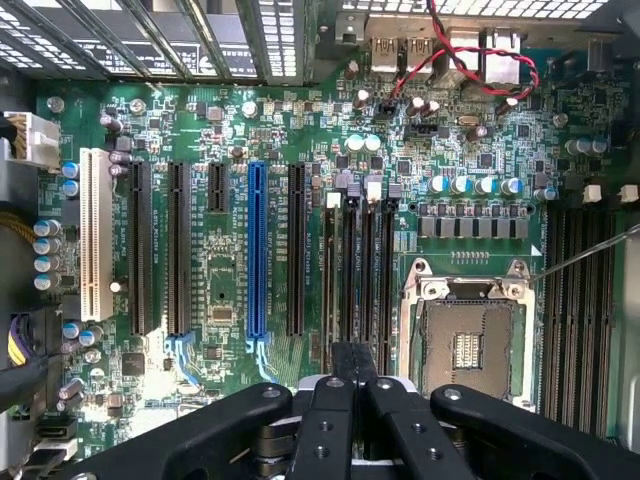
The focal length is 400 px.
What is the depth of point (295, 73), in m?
0.193
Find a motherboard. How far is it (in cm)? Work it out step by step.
Pixel: (250, 227)
Edge pixels: (40, 271), (547, 230)
Apparent size = √((547 - 40)² + (271 - 230)²) = 509 px
True size ≈ 27.2 cm
Distance = focal length × true size / apparent size = 400 × 27.2 / 509 = 21.4 cm
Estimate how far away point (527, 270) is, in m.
0.220
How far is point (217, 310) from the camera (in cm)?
21.3
